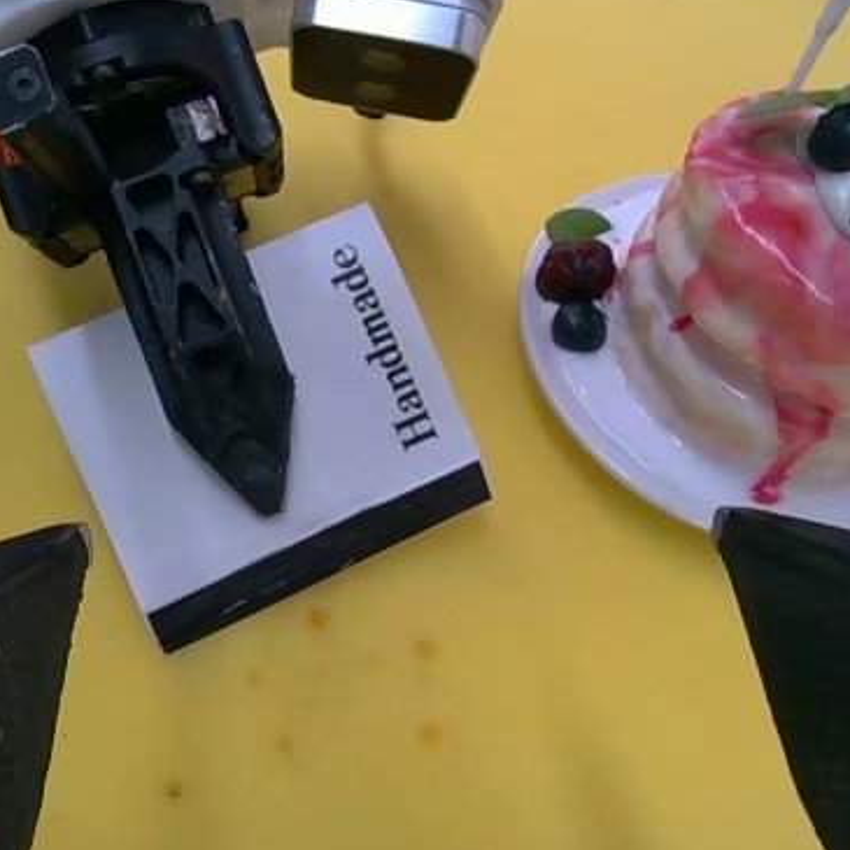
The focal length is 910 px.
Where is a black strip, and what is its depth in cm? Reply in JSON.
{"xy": [411, 513], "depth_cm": 21.1}
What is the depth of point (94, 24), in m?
0.178
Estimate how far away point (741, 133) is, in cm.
20.7
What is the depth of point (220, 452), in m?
0.194
